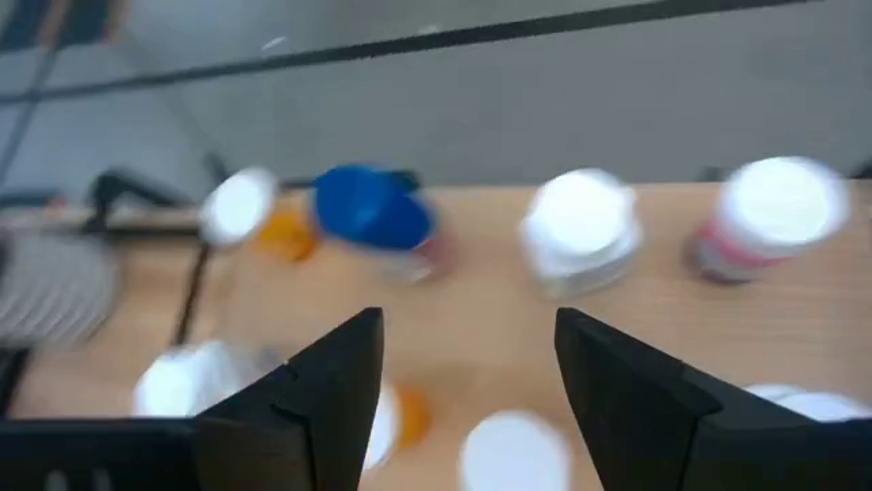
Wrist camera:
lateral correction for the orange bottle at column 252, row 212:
left 12.2 cm
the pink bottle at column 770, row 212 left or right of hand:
right
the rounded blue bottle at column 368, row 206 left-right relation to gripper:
left
